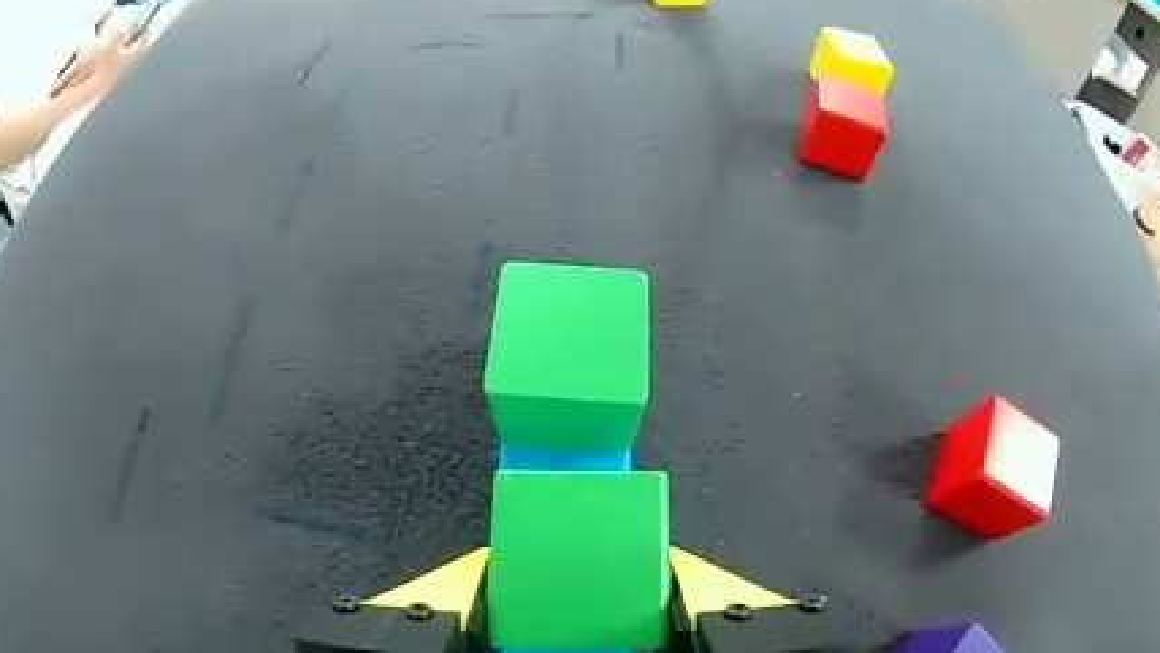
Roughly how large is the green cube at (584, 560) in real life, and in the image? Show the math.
Actual size ≈ 2.9 cm
Edges: (491, 560), (668, 560)
Size in pixels = 668 - 491 = 177 px
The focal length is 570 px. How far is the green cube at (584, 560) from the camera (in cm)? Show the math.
Distance = focal length · actual size / size in pixels = 570 · 2.9 / 177 = 9.3 cm
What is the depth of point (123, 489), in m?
0.145
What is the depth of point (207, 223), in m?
0.202
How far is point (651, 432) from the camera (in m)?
0.164
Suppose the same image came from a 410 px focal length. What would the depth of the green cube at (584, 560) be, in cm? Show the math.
Distance = focal length · actual size / size in pixels = 410 · 2.9 / 177 = 6.7 cm
